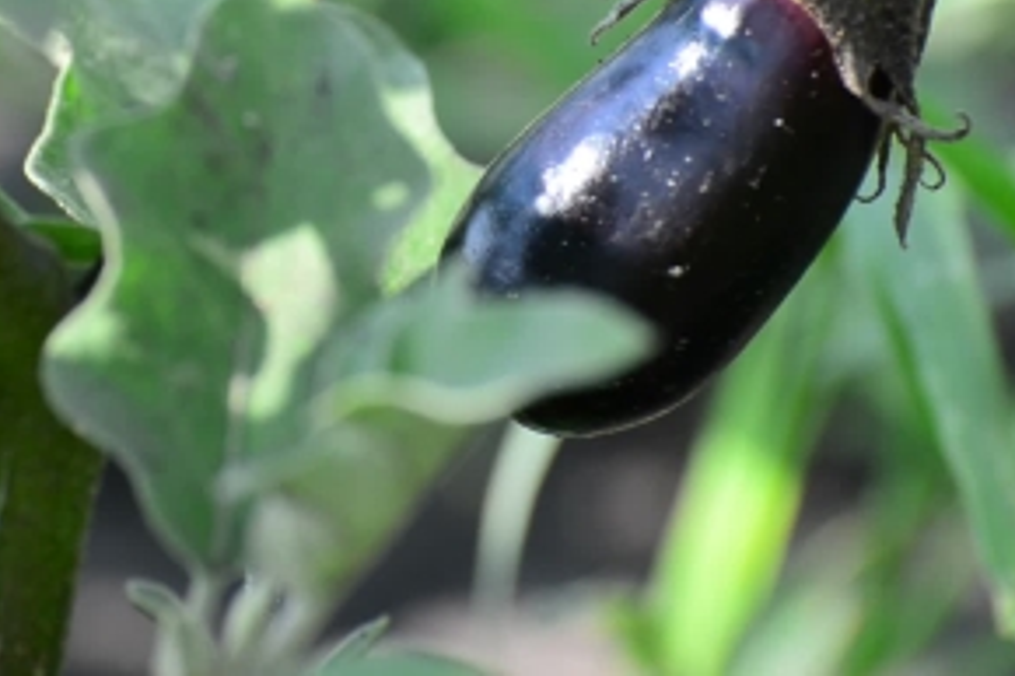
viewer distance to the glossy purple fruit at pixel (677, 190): 746 millimetres
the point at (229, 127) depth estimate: 634 millimetres
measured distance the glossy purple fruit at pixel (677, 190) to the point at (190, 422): 158 millimetres
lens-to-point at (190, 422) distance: 625 millimetres
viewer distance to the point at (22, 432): 673 millimetres
